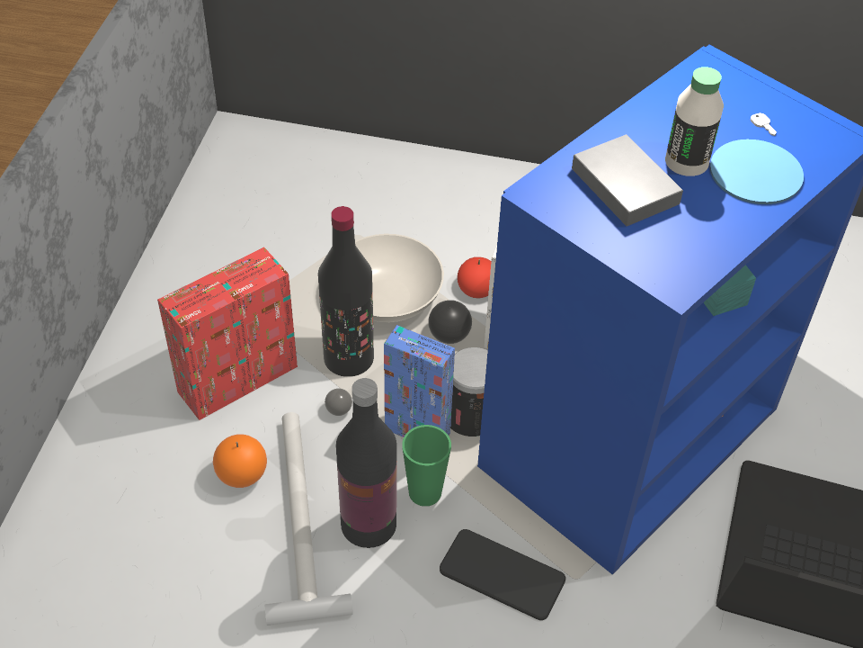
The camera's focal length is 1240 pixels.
what is distance between the surface at <399, 434> and the phone at <502, 574>
(in m)
=> 0.27
depth from camera for the box at <417, 382>
(in m)
=> 1.67
Which of the surface at <286, 22> and the phone at <502, 574> is the camera farther from?
=> surface at <286, 22>
What's the distance from my viewpoint to the surface at <399, 434>? (in m)
=> 1.79
